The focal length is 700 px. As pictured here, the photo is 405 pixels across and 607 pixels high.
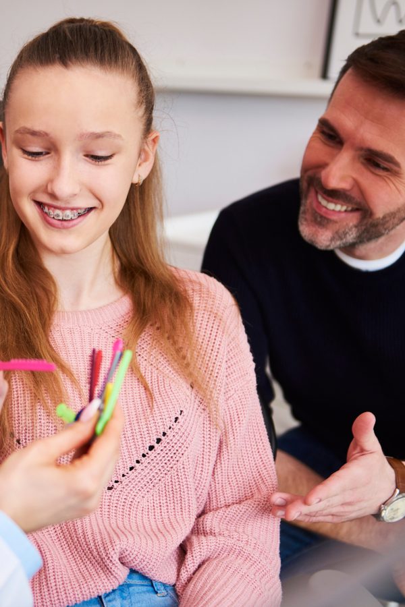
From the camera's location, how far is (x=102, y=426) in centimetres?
68

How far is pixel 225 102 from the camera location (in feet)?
8.07

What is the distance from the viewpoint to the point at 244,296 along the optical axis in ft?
4.54

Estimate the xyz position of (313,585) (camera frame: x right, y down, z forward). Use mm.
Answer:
(112, 285, 706)

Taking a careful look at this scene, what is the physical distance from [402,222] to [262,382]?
1.35ft

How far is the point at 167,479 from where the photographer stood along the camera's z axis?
100cm

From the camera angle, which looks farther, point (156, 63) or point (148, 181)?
point (156, 63)

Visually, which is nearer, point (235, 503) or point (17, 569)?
point (17, 569)

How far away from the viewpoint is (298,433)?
60.5 inches

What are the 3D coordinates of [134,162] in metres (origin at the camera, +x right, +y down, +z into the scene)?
(-0.10, -0.20, 1.01)

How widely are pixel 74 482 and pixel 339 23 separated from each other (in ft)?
7.09

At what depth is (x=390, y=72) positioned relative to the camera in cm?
121

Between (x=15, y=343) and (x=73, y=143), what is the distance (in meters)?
0.29

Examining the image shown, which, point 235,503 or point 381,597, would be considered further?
point 235,503

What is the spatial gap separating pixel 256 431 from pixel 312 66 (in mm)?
1761

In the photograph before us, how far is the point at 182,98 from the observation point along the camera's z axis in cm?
240

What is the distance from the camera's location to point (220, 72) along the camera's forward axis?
2387 millimetres

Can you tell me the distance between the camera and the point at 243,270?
4.57 feet

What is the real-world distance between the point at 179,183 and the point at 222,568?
1759 mm

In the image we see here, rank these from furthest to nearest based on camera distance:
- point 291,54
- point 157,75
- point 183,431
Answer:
point 291,54 > point 157,75 > point 183,431

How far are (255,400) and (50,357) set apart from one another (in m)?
0.34

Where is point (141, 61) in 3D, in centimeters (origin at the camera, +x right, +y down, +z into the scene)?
(-9, -36, 103)

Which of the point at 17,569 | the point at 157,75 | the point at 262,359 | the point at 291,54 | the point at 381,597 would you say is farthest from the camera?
the point at 291,54
